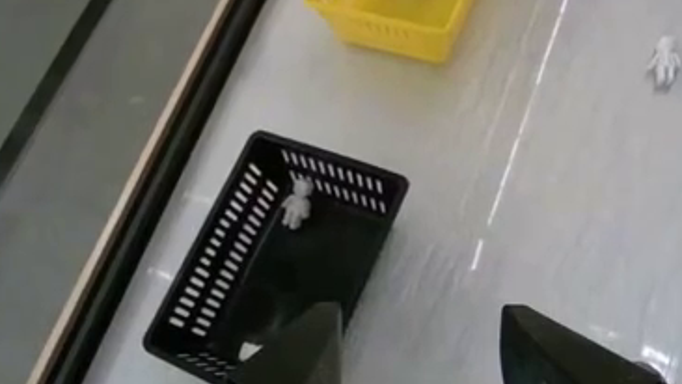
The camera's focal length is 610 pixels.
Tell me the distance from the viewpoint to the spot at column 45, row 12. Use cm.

I'd say 195.1cm.

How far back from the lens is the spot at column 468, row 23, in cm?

46.5cm or so.

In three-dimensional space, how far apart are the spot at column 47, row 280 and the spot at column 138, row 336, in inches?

I get 49.4in.

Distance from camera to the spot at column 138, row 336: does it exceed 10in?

Yes.

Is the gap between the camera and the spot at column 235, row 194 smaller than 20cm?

No.

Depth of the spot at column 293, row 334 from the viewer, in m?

Roughly 0.091m from the viewpoint.

